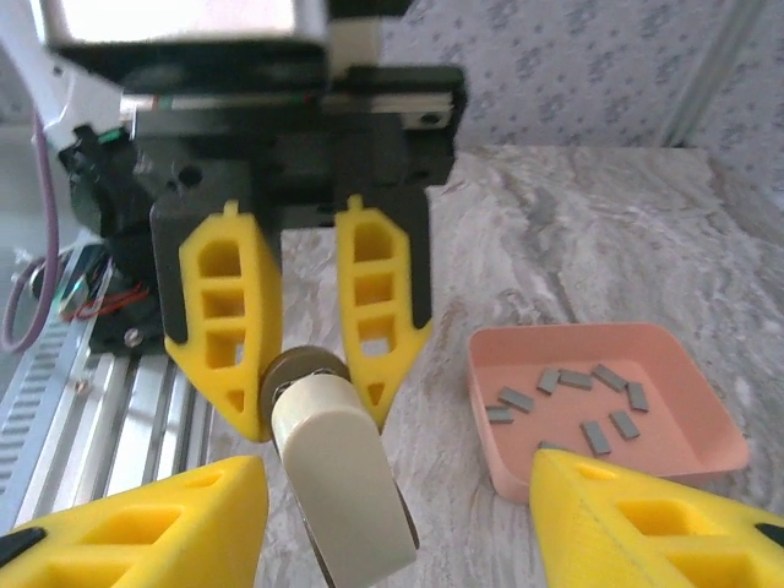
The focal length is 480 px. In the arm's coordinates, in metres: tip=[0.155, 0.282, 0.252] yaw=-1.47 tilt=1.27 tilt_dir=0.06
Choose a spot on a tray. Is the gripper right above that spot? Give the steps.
Tray: at (690, 441)
Spot straight below the gripper: (382, 538)
Gap right in the image ≈ 0.258 m
Gap up in the image ≈ 0.145 m
Image right, in the arm's axes = (cos(yaw), sin(yaw)) = (cos(-1.47), sin(-1.47)) = (0.101, -0.995)
Image up, in the arm's axes = (-sin(yaw), cos(yaw)) = (0.995, 0.101)
Move = gap right · image right + gap up · image up = 0.258 · (0.101, -0.995) + 0.145 · (0.995, 0.101) = (0.170, -0.242) m
Target = tip + move = (0.155, 0.282) + (0.170, -0.242) = (0.325, 0.040) m
Distance to move = √(0.170² + (-0.242)²) = 0.296 m
Lined up (within 0.02 m)? 0.296 ≥ 0.02, so no
